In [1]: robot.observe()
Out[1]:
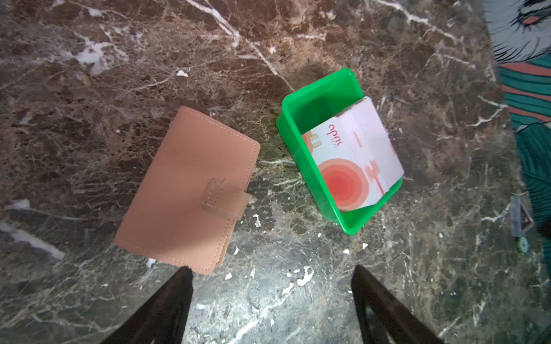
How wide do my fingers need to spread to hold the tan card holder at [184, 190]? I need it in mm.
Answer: 75
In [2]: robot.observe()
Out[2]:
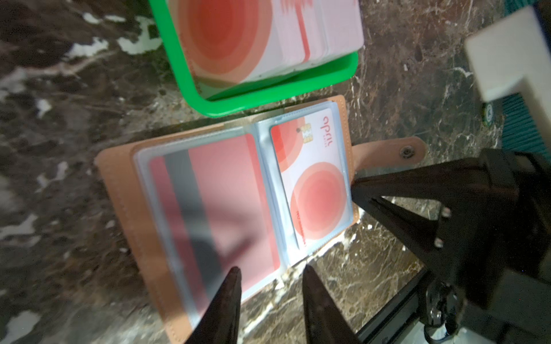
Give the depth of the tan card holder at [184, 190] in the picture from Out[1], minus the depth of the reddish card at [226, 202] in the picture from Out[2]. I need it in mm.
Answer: 35
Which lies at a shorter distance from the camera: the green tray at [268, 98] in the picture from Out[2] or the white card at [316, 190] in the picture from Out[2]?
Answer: green tray
